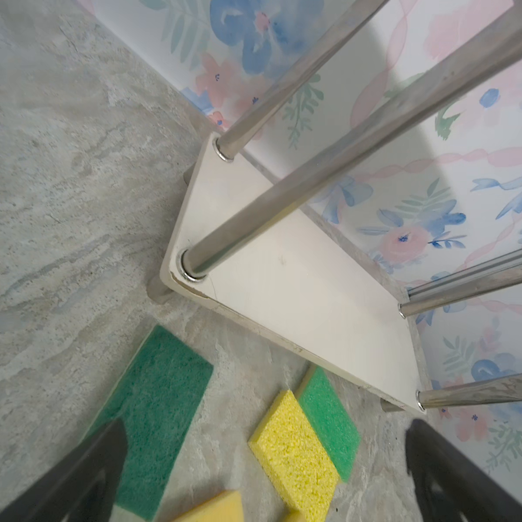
(1) What's the approach distance from the fingertips to the green sponge at pixel x=334, y=426? Report lengths in meters. Digits only.
Solution: 0.193
(2) Is the green sponge at pixel x=334, y=426 leftwards compared to the claw? True or false?
Solution: false
(3) How far off are the gripper fingertips from the pale yellow sponge at pixel x=285, y=443? Report lengths in meters. Digits only.
Solution: 0.263
